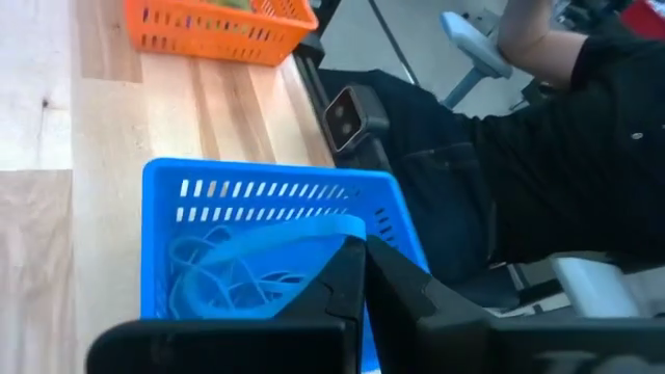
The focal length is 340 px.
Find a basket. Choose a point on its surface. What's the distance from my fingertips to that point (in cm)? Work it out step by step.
Where the fingertips would meet: at (366, 249), depth ≈ 11.0 cm
Basket: at (192, 27), depth ≈ 25.3 cm
Forward = object depth - fingertip depth = 25.3 - 11.0 = 14.3 cm
Right of the fingertips ≈ -11.8 cm
Down from the fingertips ≈ -14.2 cm
Total distance = sqrt(forward^2 + right^2 + down^2) = sqrt(14.3^2 + (-11.8)^2 + (-14.2)^2) = 23.4 cm
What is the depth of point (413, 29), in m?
2.58
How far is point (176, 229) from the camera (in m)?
0.20
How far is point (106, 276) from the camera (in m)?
0.18
